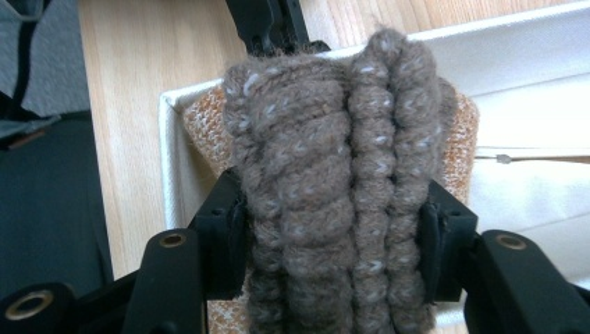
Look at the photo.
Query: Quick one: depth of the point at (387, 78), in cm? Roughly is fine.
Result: 8 cm
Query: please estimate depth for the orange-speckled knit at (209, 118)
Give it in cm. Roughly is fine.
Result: 10 cm
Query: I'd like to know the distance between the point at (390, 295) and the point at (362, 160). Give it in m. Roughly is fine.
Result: 0.04 m
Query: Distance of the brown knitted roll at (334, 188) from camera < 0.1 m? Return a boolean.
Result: true
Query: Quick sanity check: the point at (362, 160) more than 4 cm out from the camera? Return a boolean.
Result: true
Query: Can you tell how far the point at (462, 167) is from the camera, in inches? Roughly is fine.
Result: 4 in
